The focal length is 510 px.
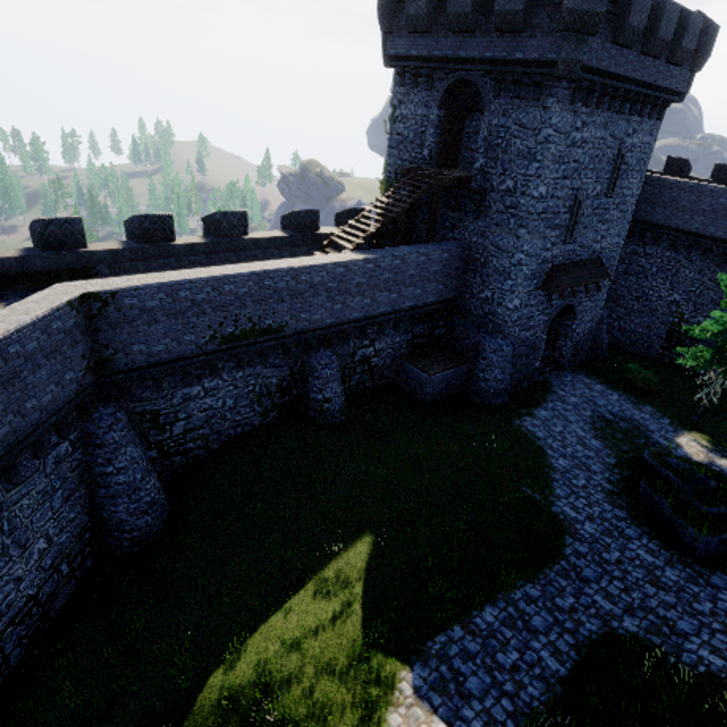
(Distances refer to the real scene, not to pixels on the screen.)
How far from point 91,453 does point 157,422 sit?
249cm

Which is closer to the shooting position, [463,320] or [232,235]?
[232,235]

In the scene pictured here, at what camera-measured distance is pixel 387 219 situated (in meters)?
22.1

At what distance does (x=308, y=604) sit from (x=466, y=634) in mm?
4500

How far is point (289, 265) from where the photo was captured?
18.9 m

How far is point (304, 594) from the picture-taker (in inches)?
569

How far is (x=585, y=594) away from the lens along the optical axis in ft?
46.3

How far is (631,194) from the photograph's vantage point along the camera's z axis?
1036 inches

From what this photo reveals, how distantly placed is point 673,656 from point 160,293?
17615 millimetres

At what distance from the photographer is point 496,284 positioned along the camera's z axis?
23.9m

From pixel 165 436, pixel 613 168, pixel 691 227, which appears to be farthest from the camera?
pixel 691 227

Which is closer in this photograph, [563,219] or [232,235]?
[232,235]

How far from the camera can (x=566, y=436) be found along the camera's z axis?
2208cm

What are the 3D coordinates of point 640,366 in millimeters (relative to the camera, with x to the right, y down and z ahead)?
(16942, 240, 29721)

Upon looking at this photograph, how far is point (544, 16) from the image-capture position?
19.1m

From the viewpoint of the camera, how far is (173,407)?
1856 centimetres

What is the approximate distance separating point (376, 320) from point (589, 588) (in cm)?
1349

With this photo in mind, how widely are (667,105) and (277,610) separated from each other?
2786 centimetres

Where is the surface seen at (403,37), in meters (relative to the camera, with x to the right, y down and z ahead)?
(1.95, -15.02, 24.59)

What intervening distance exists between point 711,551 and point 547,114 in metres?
17.2

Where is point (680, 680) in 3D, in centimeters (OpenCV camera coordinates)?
(773, 773, 1127)

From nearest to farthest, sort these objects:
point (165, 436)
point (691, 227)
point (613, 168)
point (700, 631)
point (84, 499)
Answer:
point (700, 631) → point (84, 499) → point (165, 436) → point (613, 168) → point (691, 227)

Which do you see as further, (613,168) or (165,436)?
(613,168)
